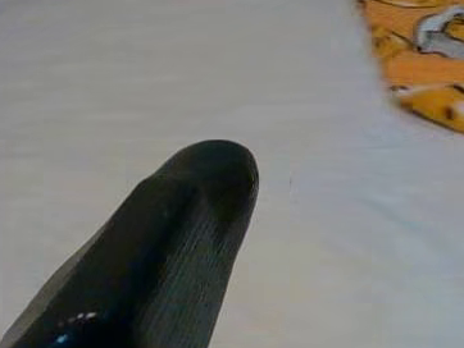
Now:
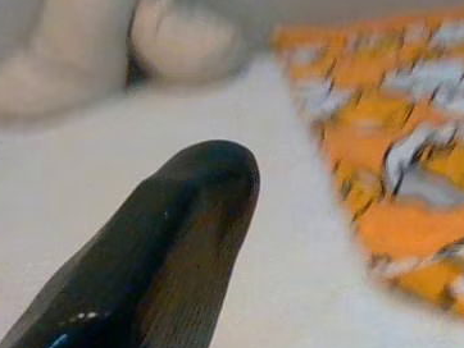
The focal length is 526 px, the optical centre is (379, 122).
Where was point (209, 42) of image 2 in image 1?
out of view
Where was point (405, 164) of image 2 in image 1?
[434, 31]
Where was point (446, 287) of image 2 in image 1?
[448, 110]
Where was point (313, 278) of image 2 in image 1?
[340, 101]
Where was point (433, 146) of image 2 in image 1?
[461, 21]
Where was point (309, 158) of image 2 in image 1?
[350, 26]
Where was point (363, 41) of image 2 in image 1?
out of view
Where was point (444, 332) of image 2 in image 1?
[440, 138]
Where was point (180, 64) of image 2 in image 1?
out of view
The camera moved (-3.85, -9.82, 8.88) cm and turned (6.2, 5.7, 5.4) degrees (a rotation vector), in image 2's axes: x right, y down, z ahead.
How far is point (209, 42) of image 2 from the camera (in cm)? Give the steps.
Match in image 1: out of view, so can't triangulate
Depth by eye ~ 95.0 cm
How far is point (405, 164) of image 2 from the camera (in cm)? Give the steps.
Match in image 1: (434, 31)
Lens distortion: small
Corrected for the turn = (434, 31) rotated by (-6.2, -5.7, -5.4) degrees = (375, 87)
Shift in y = 87 - 164 = -77 px
Pixels from centre = 87 - 122 = -35 px
Depth = (focal length * move down - pixels from centre * move ahead) / shift = (526 * (-9.82) - (-35) * 8.88) / (-77) = (-5165.32 - (-310.8)) / (-77) = -4854.52 / (-77) = 63.0 cm
